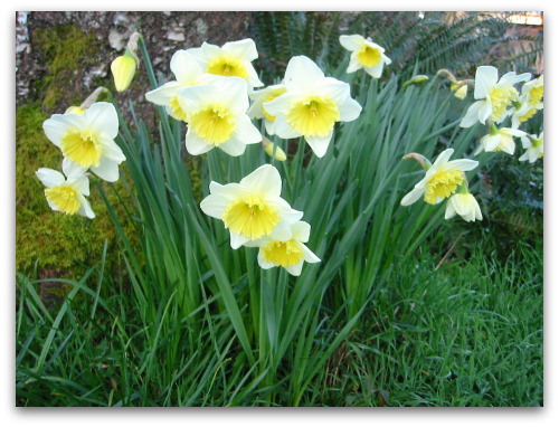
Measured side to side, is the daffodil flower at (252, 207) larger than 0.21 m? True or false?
false
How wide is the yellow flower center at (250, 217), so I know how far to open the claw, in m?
0.052 m
